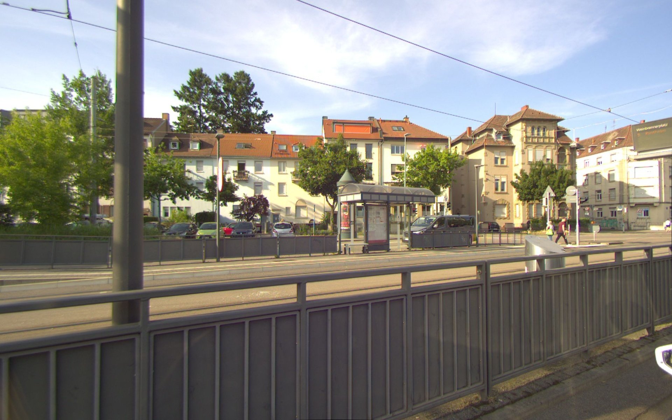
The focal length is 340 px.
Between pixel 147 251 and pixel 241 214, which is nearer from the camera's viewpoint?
pixel 147 251

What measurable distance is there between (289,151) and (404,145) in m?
16.7

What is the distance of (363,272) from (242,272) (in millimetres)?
3598

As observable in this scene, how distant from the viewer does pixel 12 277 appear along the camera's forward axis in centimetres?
786

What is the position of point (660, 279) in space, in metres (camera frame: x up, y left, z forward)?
(-0.77, -3.85, 4.13)

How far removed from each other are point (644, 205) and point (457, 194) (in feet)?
112

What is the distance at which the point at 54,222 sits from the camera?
18.8 meters

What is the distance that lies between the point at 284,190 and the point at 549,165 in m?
34.0

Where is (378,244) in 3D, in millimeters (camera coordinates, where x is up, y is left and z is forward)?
(-1496, -1935, 16562)

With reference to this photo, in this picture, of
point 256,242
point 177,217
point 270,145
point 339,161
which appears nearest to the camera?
point 256,242

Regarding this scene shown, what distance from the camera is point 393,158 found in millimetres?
49905

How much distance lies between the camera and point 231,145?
48829 mm

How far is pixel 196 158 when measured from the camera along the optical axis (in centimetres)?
4715

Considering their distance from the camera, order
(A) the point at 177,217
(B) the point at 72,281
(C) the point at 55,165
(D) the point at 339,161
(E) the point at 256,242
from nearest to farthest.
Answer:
(B) the point at 72,281 < (E) the point at 256,242 < (C) the point at 55,165 < (D) the point at 339,161 < (A) the point at 177,217

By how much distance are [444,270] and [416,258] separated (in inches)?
133

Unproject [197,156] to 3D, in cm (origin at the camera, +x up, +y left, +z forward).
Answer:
(737, 1922, 4690)

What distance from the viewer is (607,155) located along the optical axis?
65.3 metres

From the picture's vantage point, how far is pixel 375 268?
10.9 meters

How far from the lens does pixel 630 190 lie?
6082 centimetres

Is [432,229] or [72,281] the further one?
[432,229]

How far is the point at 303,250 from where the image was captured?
48.1ft

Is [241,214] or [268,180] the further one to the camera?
[268,180]

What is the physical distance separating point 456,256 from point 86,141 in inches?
904
